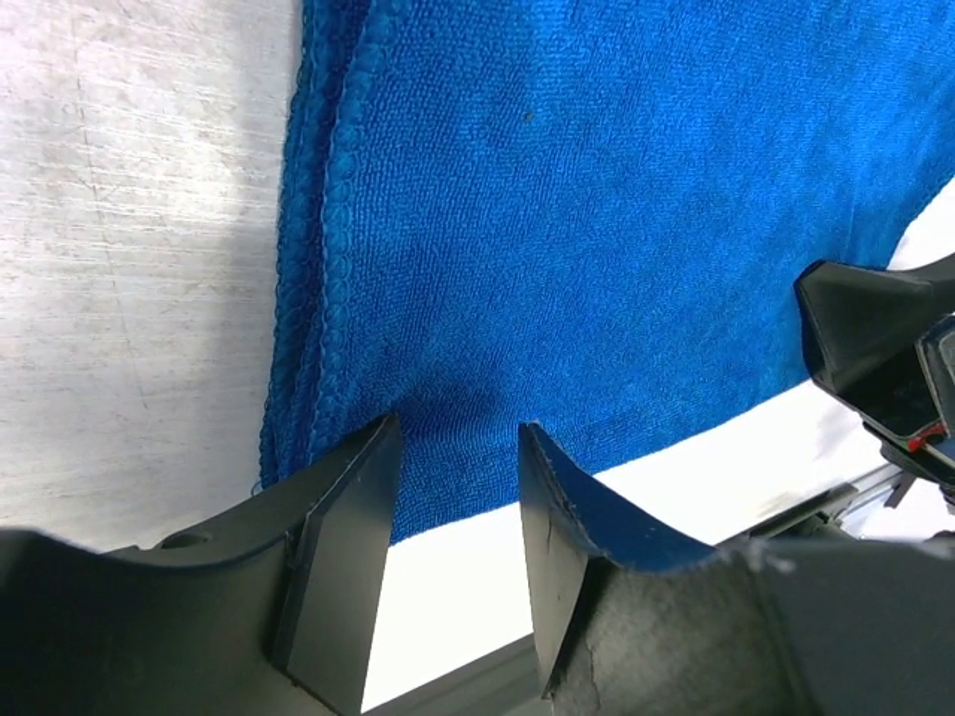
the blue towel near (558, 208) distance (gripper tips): 0.061 meters.
